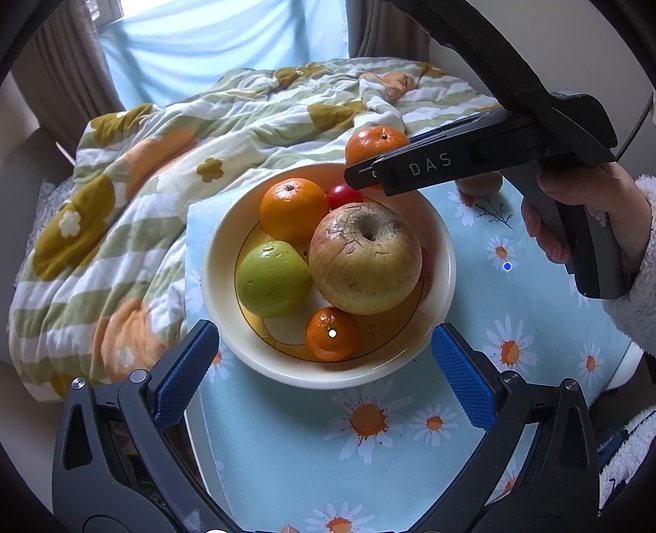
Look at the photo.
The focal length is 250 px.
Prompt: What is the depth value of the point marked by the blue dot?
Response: 20.5 cm

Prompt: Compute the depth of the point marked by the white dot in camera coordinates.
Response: 15.4 cm

